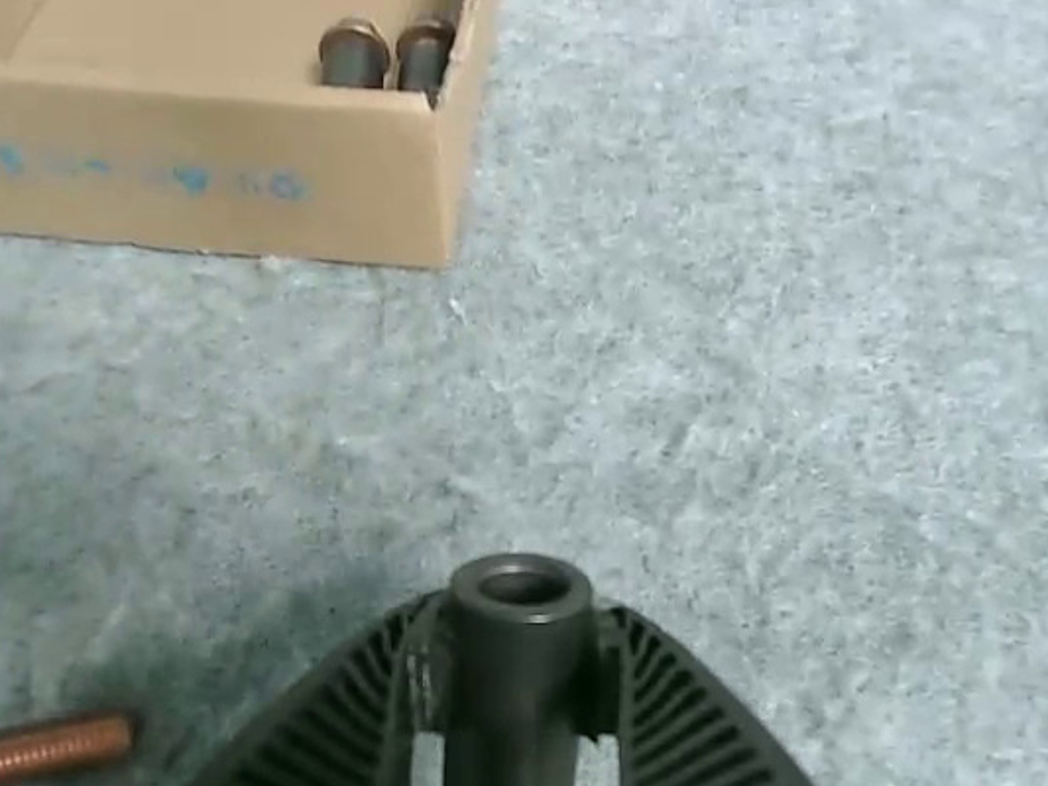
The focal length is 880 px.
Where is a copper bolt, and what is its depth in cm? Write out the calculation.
Pixel: (40, 749)
Edge pixels: (16, 727), (27, 780)
Span in the image = sqrt((27 - 16)^2 + (780 - 727)^2) = 54 px
Actual span: about 1.0 cm
Depth = focal length * actual span / span in the image = 880 * 1.0 / 54 = 16.3 cm
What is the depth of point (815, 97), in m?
0.279
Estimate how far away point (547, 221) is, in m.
0.247
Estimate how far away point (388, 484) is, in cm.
20.0
